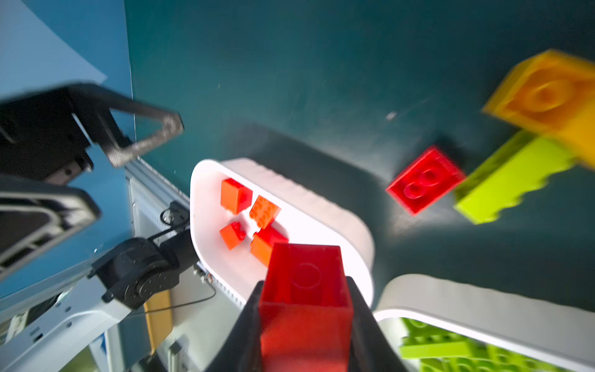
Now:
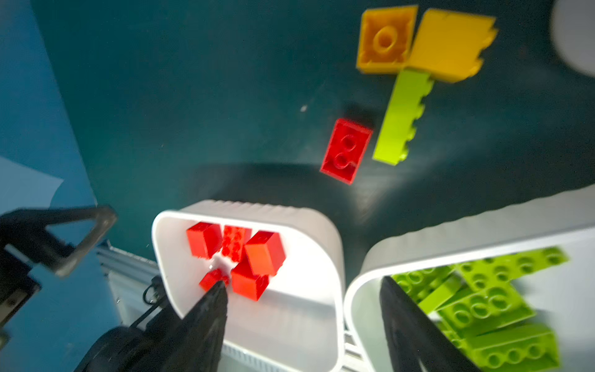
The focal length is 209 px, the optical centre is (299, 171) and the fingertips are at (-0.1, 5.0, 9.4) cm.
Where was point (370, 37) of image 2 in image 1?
[528, 85]
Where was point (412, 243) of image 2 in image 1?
[453, 295]
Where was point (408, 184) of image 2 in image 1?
[465, 236]
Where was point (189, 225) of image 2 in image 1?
[226, 178]
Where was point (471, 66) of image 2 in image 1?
out of view
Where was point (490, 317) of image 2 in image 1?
out of view
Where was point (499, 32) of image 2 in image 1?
out of view
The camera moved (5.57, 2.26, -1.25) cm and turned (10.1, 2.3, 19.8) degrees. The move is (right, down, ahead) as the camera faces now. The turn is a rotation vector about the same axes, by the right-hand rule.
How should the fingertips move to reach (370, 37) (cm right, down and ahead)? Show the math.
Match in image 1: (528, 85)
Lens distortion: small
With the camera's turn undone = (528, 85) rotated by (-10.1, -2.3, -19.8) degrees = (462, 66)
Disparity in x = 462 − 370 = 92 px
Pixels from centre = 462 − 299 = 163 px
Depth = (focal length × move right − pixels from centre × move ahead) / disparity = (209 × 5.57 − 163 × (-1.25)) / 92 = (1164.13 − (-203.75)) / 92 = 1367.88 / 92 = 14.9 cm
Right of the camera ≈ 5.1 cm
Down from the camera ≈ -9.0 cm
From the fingertips = (right, down, depth) − fingertips = (5.1, -9.0, 14.9) − (-0.1, 5.0, 9.4) = (5.2, -14.0, 5.5) cm
Would the fingertips close on that exact spot? no
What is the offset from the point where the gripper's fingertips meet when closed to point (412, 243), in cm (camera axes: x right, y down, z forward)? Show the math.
Match in image 1: (453, 295)
Lens distortion: small
With the camera's turn undone = (453, 295) rotated by (-10.1, -2.3, -19.8) degrees = (497, 279)
Disparity in x = 497 − 412 = 85 px
Pixels from centre = 497 − 299 = 198 px
Depth = (focal length × move right − pixels from centre × move ahead) / disparity = (209 × 5.57 − 198 × (-1.25)) / 85 = (1164.13 − (-247.5)) / 85 = 1411.63 / 85 = 16.6 cm
Right of the camera ≈ 9.0 cm
Down from the camera ≈ 5.4 cm
From the fingertips = (right, down, depth) − fingertips = (9.0, 5.4, 16.6) − (-0.1, 5.0, 9.4) = (9.1, 0.4, 7.2) cm
Would the fingertips close on that exact spot? no
